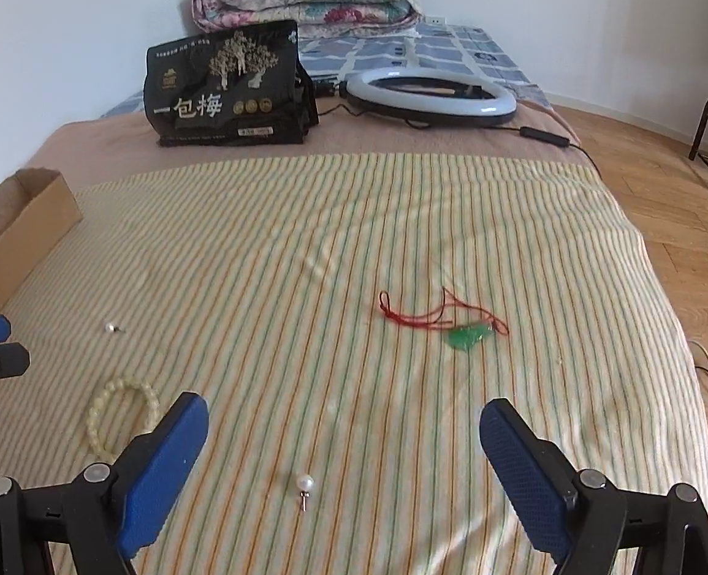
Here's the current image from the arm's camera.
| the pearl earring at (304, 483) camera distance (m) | 0.172 |
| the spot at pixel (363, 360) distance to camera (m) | 0.223 |
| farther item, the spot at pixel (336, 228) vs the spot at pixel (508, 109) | spot at pixel (508, 109) |
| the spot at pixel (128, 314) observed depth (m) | 0.253 |
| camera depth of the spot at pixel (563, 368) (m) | 0.209 |
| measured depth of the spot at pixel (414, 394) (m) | 0.208 |
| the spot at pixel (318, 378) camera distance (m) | 0.216 |
